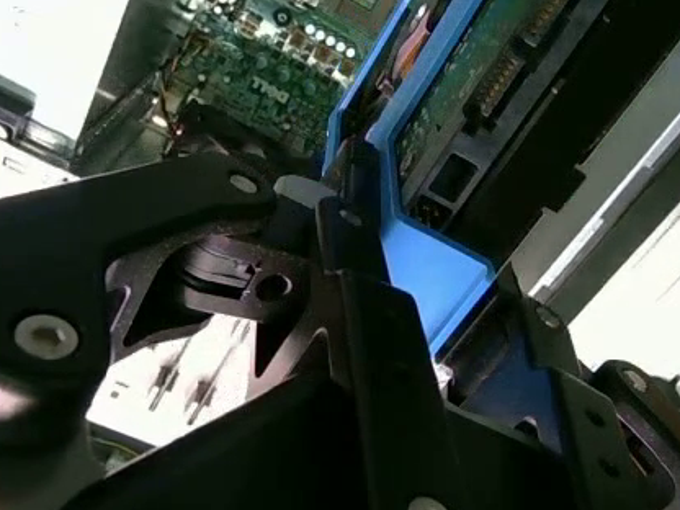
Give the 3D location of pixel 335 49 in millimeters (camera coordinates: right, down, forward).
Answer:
(-2, -133, 417)

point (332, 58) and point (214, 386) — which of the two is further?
point (214, 386)

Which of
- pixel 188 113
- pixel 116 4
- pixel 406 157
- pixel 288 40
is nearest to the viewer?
pixel 406 157

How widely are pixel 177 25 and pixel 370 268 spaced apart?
35.8 centimetres

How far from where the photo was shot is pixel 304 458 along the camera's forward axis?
74 millimetres

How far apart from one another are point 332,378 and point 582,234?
257mm

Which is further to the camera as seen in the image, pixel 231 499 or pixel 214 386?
pixel 214 386

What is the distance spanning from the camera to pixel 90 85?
29.4cm

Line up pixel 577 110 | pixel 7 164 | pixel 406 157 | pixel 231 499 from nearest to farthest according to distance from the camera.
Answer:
pixel 231 499 < pixel 577 110 < pixel 406 157 < pixel 7 164

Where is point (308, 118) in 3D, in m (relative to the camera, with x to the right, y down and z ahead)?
(-0.021, -0.093, 0.443)

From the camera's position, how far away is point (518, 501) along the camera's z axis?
8.2 centimetres

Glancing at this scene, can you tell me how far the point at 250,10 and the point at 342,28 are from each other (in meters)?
0.058

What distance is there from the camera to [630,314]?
0.540m

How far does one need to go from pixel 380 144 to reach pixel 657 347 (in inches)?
19.30

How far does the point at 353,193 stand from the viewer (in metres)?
0.137

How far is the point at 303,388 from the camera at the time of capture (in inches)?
3.31

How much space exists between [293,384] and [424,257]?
2.06 inches

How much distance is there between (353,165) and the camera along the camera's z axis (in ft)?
0.490

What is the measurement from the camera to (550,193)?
129mm

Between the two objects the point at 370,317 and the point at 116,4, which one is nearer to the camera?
the point at 370,317

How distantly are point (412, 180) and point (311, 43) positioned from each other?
0.996ft

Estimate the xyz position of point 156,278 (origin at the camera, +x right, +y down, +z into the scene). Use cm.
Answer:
(-2.9, 0.4, 10.4)

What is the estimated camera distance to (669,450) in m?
0.107
